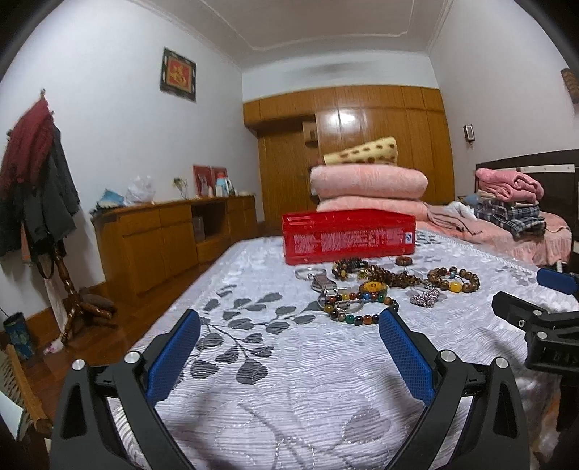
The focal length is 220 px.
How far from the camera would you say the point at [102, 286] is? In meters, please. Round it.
1.3 m

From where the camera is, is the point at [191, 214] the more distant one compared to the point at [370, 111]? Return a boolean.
false

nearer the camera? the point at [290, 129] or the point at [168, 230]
the point at [168, 230]

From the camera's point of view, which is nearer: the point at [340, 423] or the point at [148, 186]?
the point at [340, 423]

